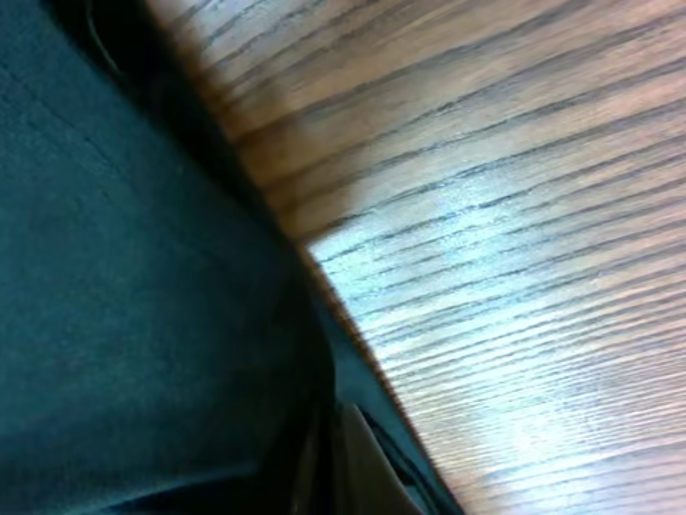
Of the two, the point at (609, 478) and the point at (590, 259), the one nearest the camera is the point at (590, 259).
Looking through the camera, the point at (16, 219) is about 4.2 inches away.
Relative to the point at (455, 169), the point at (155, 418) is further back by 1.7 inches.
Relative to the camera, the point at (257, 285) sits at a depth of 4.8 inches.
The straight-line distance between the point at (609, 478) and the point at (16, 219) is 8.9 inches.
